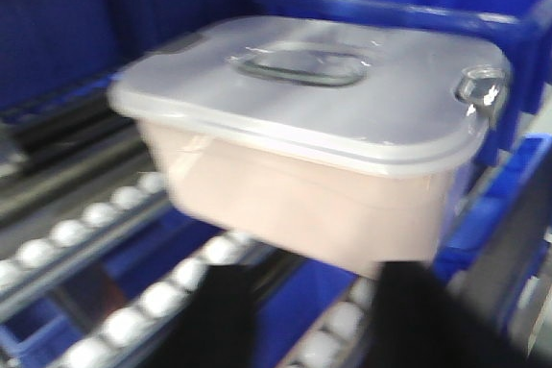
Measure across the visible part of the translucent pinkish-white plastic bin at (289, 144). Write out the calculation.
Actual size: about 23.3 cm
Edges: (257, 236), (332, 22)
Apparent size = sqrt((332 - 257)^2 + (236 - 22)^2) = 227 px
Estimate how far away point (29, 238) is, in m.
0.489
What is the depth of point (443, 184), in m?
0.349
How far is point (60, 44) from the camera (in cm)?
69.2
